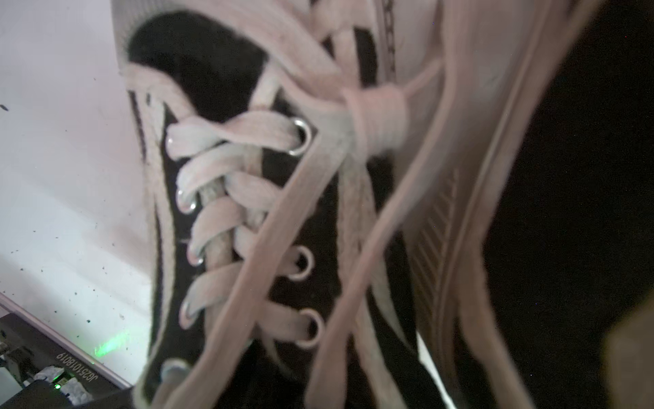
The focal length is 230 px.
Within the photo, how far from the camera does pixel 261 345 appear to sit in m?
0.058

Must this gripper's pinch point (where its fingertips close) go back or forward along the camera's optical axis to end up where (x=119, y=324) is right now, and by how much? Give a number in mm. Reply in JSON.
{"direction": "forward", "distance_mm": 87}

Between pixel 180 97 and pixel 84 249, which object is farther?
pixel 84 249

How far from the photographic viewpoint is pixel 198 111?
2.37 inches

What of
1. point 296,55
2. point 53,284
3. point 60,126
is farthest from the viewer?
point 53,284

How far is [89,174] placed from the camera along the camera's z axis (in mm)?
143

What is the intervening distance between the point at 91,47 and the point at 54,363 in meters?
0.272

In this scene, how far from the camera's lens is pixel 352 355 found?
5.3 cm

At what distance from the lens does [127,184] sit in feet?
0.447

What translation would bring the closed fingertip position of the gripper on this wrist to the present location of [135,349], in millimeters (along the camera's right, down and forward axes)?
(-148, 60, 91)

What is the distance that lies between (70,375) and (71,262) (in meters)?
0.118

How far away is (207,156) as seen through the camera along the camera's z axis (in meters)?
0.061

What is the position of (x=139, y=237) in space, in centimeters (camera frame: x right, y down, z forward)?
(-11.4, 2.0, 14.7)

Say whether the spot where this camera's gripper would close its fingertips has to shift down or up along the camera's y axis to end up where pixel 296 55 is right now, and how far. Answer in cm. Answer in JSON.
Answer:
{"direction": "up", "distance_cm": 8.3}

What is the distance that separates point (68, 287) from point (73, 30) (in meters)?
0.182

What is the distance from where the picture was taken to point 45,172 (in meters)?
0.155

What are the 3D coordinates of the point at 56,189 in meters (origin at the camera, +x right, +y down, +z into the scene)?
(-0.178, -0.010, 0.157)

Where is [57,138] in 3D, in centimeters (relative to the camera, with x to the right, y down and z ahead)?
(-16.2, -3.9, 14.2)

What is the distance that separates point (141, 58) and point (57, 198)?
0.553ft

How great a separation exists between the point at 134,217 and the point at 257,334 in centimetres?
13.3

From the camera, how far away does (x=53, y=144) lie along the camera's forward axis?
14.5 cm

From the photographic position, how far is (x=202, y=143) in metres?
0.060

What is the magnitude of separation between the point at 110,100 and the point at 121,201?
55 millimetres

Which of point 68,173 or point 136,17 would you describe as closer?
point 136,17

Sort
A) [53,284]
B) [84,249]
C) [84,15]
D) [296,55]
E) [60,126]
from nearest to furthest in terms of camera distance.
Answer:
[296,55]
[84,15]
[60,126]
[84,249]
[53,284]

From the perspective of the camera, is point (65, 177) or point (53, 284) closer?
point (65, 177)

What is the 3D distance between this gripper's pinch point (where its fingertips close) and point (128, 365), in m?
0.205
